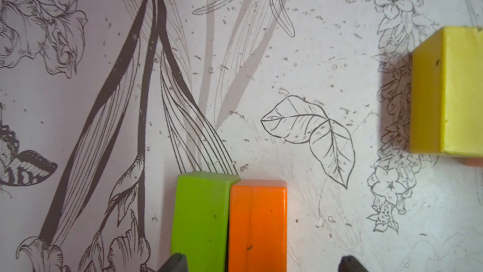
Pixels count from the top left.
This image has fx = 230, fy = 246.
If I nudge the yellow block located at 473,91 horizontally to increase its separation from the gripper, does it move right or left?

right

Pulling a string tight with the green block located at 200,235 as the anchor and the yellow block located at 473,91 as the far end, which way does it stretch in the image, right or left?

right

